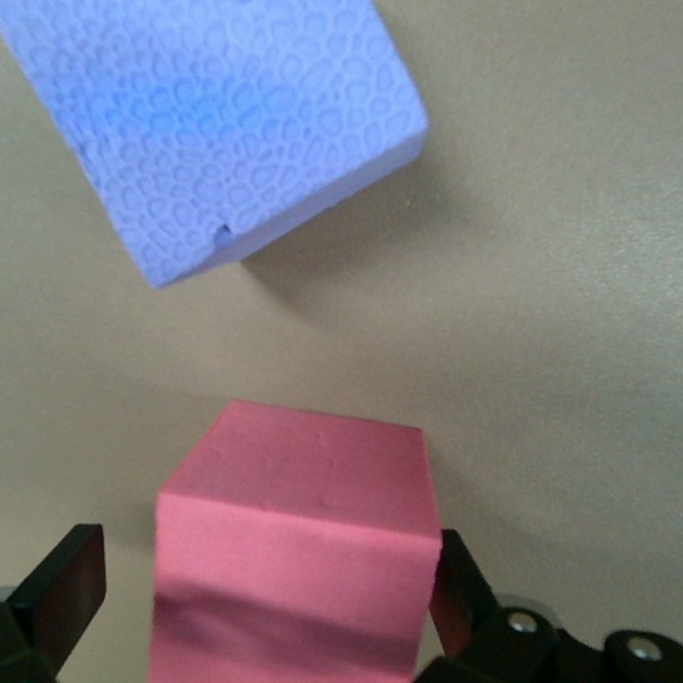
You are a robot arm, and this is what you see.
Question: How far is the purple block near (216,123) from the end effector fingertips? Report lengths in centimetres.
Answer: 12.3

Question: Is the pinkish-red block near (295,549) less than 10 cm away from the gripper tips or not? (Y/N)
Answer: Y

